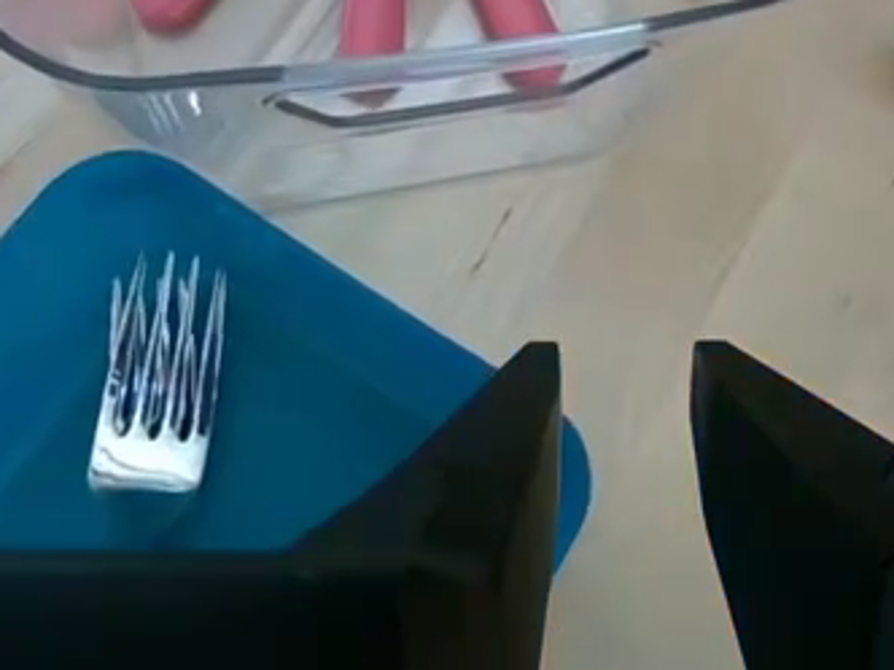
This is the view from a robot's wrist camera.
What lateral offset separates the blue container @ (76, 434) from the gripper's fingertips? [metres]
Left by 0.127 m
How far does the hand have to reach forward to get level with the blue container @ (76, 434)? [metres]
Approx. 0.089 m
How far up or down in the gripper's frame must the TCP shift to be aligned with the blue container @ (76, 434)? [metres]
Down by 0.069 m
